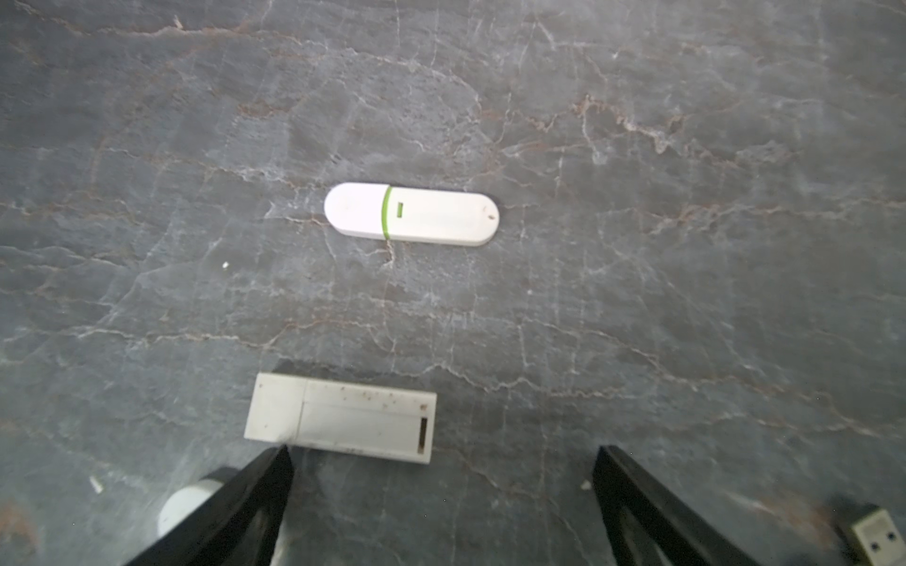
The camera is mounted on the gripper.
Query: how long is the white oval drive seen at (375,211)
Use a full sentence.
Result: A ruler laid along the white oval drive seen at (375,211) would read about 6.0 centimeters.
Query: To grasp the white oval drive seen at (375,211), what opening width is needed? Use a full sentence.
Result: The width of the white oval drive seen at (375,211) is 1.7 centimeters.
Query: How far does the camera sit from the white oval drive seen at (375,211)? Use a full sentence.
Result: Measured from the camera, the white oval drive seen at (375,211) is 10.9 centimeters away.
